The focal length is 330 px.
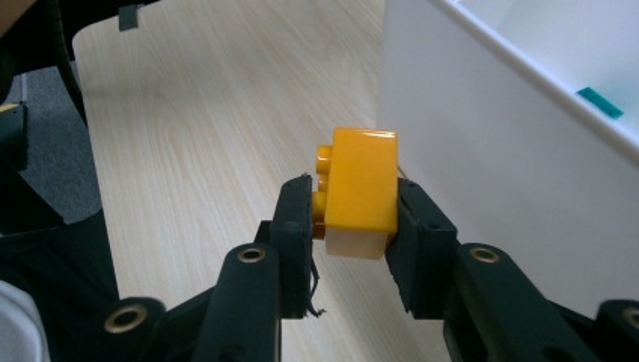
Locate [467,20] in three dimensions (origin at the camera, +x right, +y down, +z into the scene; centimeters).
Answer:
(5.3, -5.7, 11.5)

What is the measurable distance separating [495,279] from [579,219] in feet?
0.261

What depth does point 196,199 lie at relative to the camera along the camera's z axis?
0.847ft

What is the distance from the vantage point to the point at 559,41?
10.14 inches

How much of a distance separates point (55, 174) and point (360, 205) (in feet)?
4.448

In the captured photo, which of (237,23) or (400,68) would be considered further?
(237,23)

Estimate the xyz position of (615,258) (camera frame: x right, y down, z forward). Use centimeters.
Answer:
(10.0, 2.6, 11.0)

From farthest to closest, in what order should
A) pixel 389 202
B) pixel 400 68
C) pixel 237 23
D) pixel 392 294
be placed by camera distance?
pixel 237 23 > pixel 392 294 > pixel 400 68 > pixel 389 202

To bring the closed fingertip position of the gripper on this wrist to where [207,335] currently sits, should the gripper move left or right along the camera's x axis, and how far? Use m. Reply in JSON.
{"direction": "left", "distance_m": 0.026}

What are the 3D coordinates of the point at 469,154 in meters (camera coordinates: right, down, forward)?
(0.073, -0.013, 0.157)

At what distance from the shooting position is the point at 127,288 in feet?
0.745

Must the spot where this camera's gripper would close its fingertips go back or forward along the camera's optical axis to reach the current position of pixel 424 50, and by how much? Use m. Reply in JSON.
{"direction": "forward", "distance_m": 0.036}

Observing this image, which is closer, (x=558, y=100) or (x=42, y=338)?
(x=558, y=100)

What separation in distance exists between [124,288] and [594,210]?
0.265 m

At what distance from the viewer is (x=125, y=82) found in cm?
33.1

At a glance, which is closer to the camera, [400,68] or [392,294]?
[400,68]

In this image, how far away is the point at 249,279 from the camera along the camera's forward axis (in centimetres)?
6.2

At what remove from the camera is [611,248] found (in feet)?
0.360

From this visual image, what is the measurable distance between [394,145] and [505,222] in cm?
9.4

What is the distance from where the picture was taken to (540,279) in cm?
15.2

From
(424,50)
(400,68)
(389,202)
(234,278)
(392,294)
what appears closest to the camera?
(234,278)

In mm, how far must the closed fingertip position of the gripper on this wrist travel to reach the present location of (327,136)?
172

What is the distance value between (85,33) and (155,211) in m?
0.270

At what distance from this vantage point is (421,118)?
18.3 cm

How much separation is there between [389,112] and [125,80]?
0.275m

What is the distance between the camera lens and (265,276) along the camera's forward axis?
0.063m

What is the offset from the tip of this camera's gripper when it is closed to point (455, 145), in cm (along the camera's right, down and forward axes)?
(6.0, -2.4, 5.2)
